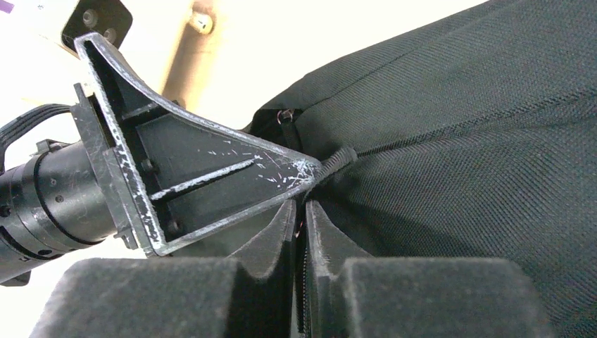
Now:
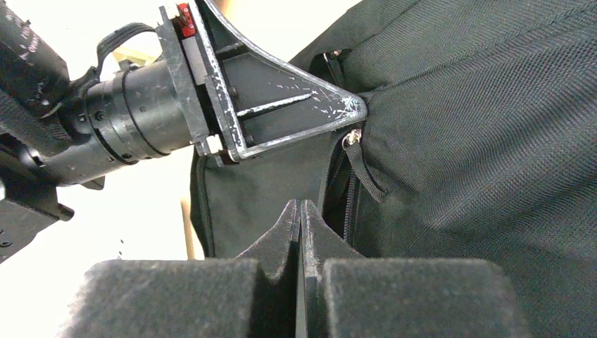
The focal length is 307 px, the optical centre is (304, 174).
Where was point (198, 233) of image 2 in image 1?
hidden
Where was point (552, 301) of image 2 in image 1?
out of view
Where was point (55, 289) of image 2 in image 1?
out of view
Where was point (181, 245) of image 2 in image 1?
hidden
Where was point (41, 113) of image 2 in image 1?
out of view
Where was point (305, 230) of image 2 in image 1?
on the gripper
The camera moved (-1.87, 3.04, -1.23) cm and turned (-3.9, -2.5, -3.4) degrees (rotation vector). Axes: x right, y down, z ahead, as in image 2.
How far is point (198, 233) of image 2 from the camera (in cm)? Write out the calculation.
Same point in image 1: hidden, so can't triangulate
Estimated depth ≈ 33.1 cm
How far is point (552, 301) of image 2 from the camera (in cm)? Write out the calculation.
Same point in image 1: out of view, so can't triangulate
Estimated depth ≈ 12.0 cm
